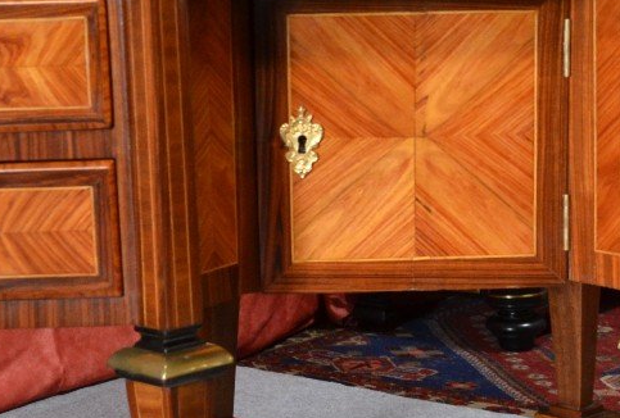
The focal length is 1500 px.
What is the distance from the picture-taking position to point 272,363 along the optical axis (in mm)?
3512

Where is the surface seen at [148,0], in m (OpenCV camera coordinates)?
(-0.18, -0.23, 1.66)

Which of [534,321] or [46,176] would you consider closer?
[46,176]

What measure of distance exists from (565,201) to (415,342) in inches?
66.2

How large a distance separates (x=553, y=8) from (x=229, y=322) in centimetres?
69

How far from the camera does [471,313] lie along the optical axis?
12.9 feet

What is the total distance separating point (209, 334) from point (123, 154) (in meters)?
0.61

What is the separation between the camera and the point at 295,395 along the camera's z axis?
318 cm

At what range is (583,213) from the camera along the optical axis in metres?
1.99

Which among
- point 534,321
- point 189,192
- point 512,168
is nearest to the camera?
point 189,192

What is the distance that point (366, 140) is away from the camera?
6.58ft

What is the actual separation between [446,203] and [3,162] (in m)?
0.61

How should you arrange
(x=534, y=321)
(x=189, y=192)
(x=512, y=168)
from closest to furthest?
(x=189, y=192) → (x=512, y=168) → (x=534, y=321)

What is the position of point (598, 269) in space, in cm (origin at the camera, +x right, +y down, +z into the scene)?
(39, 8, 198)

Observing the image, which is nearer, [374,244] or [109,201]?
[109,201]

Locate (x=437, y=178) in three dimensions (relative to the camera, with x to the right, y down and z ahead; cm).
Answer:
(17, -4, 201)

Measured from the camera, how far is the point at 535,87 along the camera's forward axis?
2.00 m

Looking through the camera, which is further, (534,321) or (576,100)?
(534,321)

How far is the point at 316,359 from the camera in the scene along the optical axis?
139 inches

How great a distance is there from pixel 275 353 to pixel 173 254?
1943 millimetres

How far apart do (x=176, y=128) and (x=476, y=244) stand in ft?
1.72

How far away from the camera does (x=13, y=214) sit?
5.65ft

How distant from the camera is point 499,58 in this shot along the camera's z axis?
1994 millimetres
